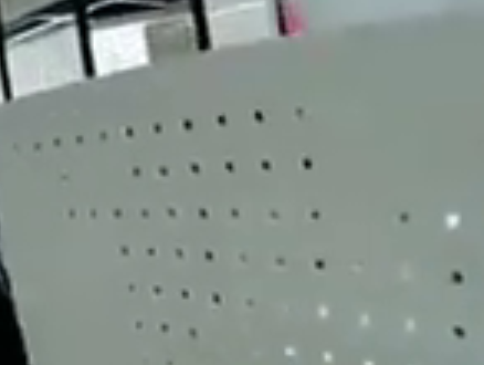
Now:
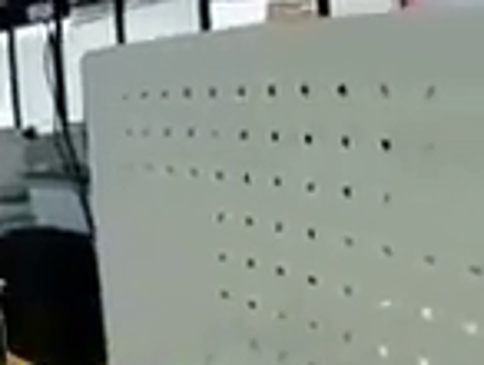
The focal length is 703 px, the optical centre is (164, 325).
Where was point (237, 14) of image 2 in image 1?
[117, 43]
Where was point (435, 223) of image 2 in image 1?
[323, 229]
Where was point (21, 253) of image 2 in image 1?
out of view
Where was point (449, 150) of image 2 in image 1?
[326, 161]
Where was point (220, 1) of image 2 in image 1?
[99, 30]
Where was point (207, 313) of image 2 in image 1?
[125, 342]
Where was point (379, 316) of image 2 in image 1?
[284, 321]
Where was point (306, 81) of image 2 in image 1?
[188, 114]
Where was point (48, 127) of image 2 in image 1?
out of view
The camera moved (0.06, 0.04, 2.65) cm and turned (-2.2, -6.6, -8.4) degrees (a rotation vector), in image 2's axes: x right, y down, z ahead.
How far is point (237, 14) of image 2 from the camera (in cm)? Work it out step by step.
Same point in image 1: (117, 43)
Lens distortion: too large to triangulate
Depth ≈ 422.8 cm
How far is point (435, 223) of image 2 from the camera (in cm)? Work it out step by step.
Same point in image 1: (323, 229)
Lens distortion: too large to triangulate
Depth ≈ 30.0 cm
